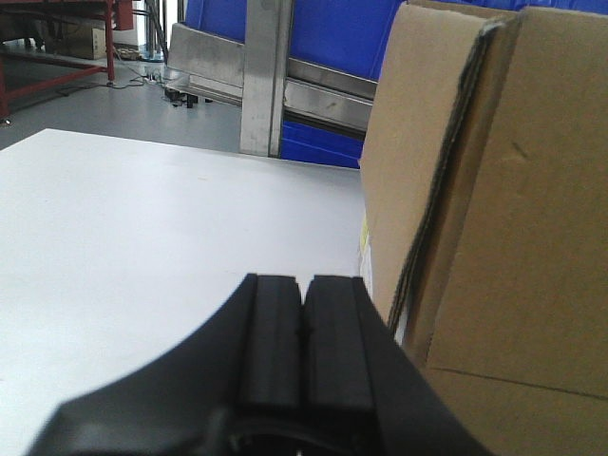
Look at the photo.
Operator: How far away does the table at pixel column 142, row 237 sit from the point where this was shot? Round it.
Robot: 48 cm
Operator: How far away does the spot at column 29, row 309 sit from the point where this was shot? Round it.
Robot: 37 cm
Operator: How far away does the steel shelf rail at pixel column 322, row 95 sit from the point where this was shot? Round it.
Robot: 71 cm
Operator: How far away does the box at pixel column 494, row 210 sit from the point where this was shot? Round it.
Robot: 16 cm
